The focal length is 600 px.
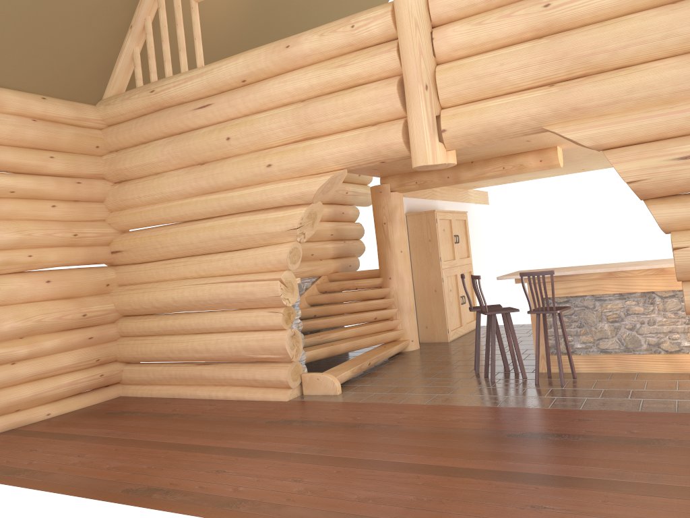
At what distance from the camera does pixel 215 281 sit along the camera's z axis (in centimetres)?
800

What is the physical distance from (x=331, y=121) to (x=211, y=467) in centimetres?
400

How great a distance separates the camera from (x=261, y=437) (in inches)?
237

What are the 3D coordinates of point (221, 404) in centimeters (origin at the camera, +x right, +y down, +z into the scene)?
(-159, 187, 770)

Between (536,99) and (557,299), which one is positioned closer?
(536,99)

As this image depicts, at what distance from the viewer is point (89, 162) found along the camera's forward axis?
879 cm

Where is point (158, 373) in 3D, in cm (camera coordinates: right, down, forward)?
(-270, 165, 865)

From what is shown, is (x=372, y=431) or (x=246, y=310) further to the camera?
(x=246, y=310)

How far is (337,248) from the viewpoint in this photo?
36.6 ft

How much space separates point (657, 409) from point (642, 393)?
2.00 feet

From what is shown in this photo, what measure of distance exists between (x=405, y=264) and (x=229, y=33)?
5.00 meters

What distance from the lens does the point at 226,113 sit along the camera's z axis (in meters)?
7.89

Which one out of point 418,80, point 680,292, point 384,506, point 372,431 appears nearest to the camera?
point 384,506

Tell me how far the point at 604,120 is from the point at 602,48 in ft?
2.16

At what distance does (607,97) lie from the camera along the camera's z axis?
5.52 metres

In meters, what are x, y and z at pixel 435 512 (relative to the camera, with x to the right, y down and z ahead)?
(0.59, 1.64, 3.87)

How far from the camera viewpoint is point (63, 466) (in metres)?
5.74

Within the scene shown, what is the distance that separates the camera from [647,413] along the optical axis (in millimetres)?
5454

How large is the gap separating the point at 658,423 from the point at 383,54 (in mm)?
4600

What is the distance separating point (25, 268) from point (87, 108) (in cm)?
255

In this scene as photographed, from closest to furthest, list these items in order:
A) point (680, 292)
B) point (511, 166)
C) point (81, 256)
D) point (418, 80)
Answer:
point (418, 80)
point (680, 292)
point (81, 256)
point (511, 166)

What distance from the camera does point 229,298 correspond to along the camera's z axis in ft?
25.7

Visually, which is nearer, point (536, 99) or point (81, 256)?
point (536, 99)
